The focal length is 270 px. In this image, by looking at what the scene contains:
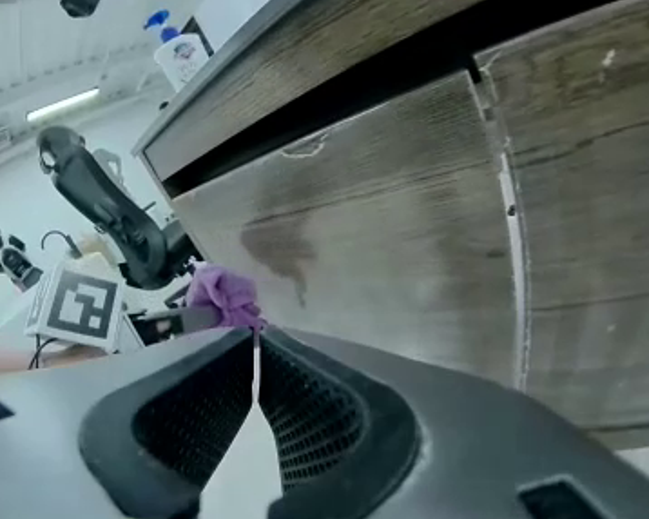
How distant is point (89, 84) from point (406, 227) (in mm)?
4599

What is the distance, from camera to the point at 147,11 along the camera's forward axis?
2038 mm

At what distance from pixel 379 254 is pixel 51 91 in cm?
436.7

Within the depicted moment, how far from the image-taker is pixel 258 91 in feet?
0.590

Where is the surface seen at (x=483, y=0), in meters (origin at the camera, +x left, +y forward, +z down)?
(-0.091, 0.097, -0.121)

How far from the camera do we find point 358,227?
0.236 meters

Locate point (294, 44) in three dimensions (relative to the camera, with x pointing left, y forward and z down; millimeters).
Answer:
(14, 146, -140)

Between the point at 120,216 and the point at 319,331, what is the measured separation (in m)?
1.036

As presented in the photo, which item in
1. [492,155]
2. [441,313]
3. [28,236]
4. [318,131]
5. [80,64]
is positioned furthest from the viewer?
[28,236]

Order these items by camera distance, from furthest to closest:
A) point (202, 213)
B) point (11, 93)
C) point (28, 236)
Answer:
1. point (28, 236)
2. point (11, 93)
3. point (202, 213)

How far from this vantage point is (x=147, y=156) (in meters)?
0.302

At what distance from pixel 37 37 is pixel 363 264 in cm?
367.6

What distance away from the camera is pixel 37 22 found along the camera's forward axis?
102.7cm

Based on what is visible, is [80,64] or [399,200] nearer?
[399,200]

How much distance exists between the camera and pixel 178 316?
26.1cm

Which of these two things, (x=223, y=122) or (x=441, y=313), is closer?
(x=223, y=122)

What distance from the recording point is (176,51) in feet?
0.908

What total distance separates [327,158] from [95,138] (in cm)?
494.2

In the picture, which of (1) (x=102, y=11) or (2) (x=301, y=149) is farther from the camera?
(1) (x=102, y=11)

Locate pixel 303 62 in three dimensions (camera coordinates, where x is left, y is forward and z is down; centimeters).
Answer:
(0.9, 15.3, -13.0)

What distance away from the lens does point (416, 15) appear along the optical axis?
11.3 centimetres

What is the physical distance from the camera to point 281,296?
366mm

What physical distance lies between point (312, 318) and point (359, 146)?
0.243 metres
